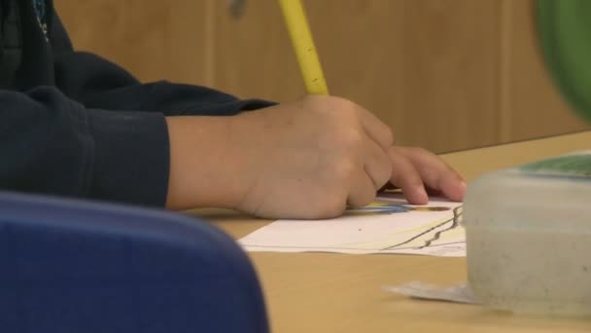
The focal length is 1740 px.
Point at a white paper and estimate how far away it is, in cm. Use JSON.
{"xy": [370, 231], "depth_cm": 109.9}
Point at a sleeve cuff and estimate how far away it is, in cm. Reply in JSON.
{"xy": [130, 157], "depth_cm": 116.5}
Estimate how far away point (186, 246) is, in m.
0.622
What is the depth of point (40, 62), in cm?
142.0
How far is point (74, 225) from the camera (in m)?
0.621
